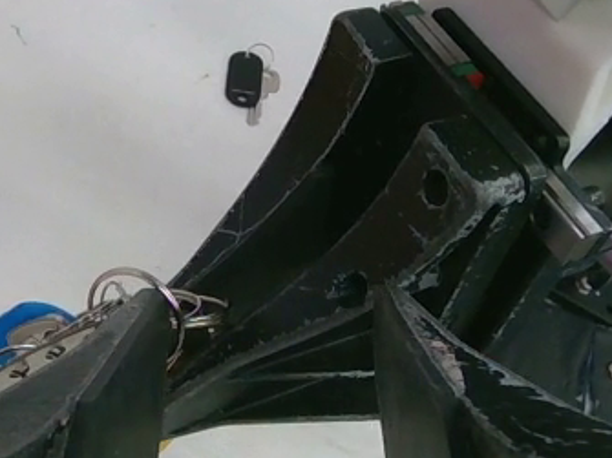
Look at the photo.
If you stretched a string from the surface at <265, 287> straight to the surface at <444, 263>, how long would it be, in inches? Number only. 2.1
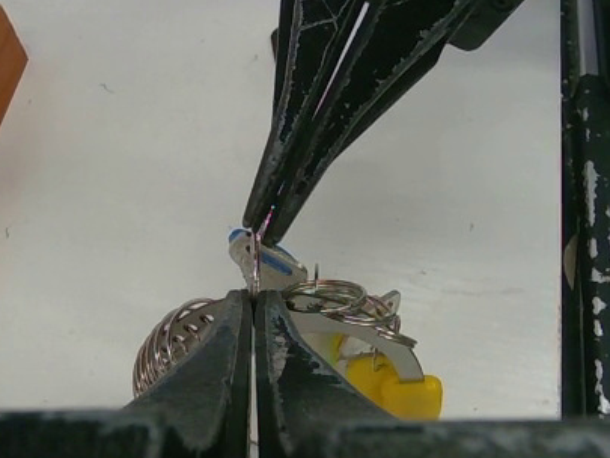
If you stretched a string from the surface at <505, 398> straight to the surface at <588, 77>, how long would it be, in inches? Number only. 8.9
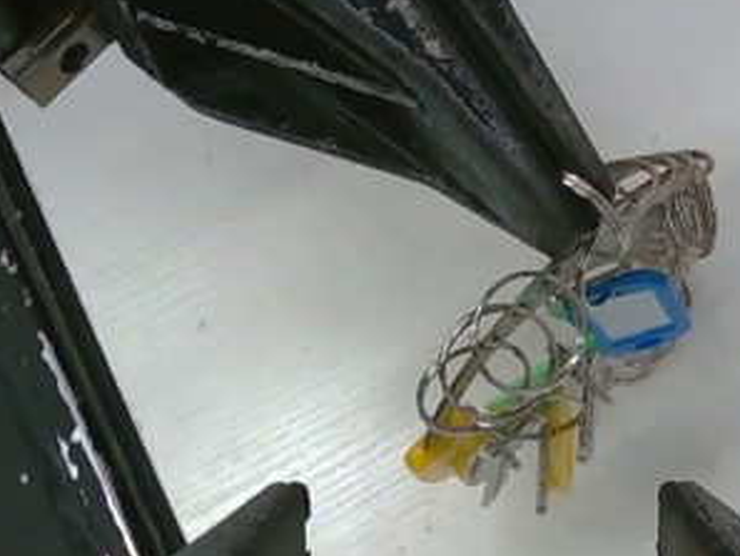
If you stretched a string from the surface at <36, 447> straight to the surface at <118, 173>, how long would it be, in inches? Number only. 3.8
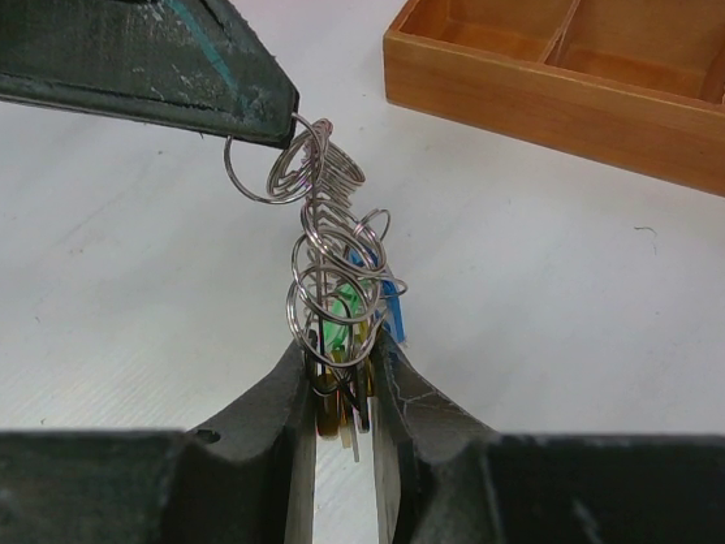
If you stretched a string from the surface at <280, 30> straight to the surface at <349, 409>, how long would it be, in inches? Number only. 12.6
